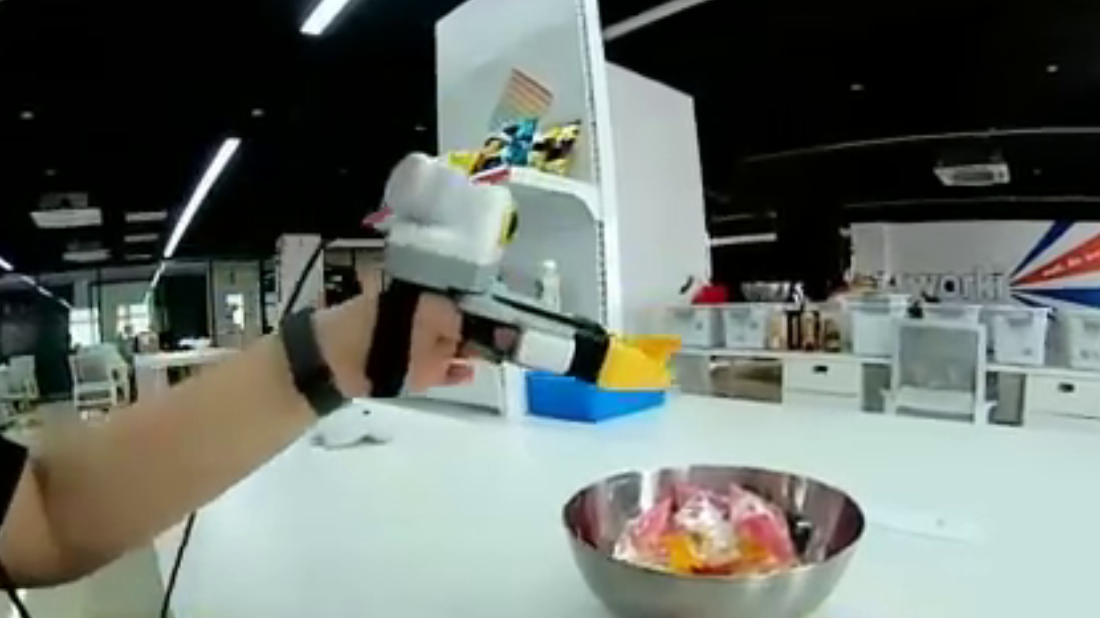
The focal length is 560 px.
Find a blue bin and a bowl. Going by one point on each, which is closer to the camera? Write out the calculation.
Blue bin: pixel (555, 396), depth ≈ 113.1 cm
Bowl: pixel (695, 614), depth ≈ 25.9 cm
Depths: 25.9 < 113.1
Answer: bowl
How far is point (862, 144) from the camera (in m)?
4.084
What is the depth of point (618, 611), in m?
0.301
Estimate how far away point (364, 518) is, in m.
0.601
